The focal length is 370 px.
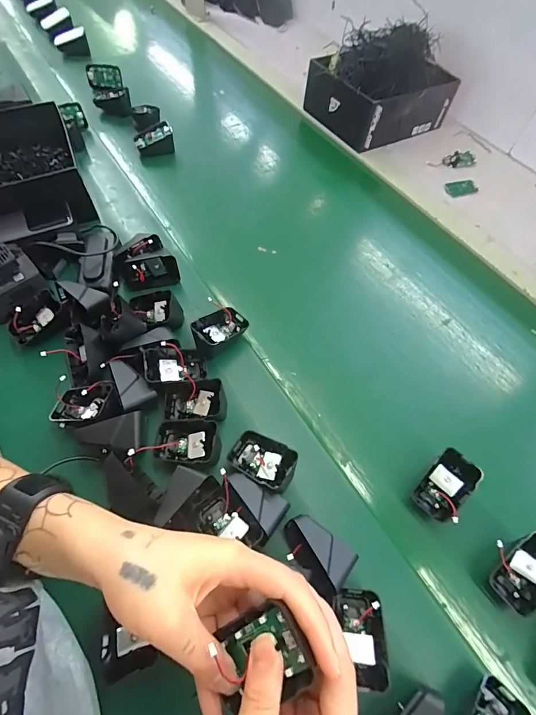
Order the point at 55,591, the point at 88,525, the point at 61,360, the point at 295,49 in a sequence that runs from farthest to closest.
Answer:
1. the point at 295,49
2. the point at 61,360
3. the point at 55,591
4. the point at 88,525

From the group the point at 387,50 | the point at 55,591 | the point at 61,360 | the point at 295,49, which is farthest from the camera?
the point at 295,49

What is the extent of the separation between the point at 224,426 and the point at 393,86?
68.2cm

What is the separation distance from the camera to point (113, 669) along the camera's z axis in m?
0.291

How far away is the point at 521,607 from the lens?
34.0 centimetres

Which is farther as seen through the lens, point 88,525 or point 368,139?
point 368,139

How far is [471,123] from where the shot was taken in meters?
0.830

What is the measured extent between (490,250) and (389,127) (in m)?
0.325

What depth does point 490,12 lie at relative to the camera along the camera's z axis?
0.690m

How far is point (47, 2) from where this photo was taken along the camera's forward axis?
3.089 ft

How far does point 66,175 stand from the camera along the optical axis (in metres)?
0.507

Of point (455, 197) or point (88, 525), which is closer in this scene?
point (88, 525)

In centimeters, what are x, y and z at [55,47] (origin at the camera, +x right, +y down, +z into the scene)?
(-49.3, -71.7, 86.0)

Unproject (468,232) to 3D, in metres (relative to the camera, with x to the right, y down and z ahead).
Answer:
(0.340, -0.212, 0.629)

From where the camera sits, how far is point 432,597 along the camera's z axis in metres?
0.350

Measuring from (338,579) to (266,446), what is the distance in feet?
0.446

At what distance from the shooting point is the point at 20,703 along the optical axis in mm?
210

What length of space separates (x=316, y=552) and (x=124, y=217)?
0.530 meters

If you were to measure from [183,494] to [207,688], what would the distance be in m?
0.154

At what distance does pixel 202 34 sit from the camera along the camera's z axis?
1.046 metres

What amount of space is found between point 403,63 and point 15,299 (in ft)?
2.407

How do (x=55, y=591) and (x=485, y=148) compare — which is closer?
(x=55, y=591)

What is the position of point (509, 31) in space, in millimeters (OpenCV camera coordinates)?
(458, -618, 704)
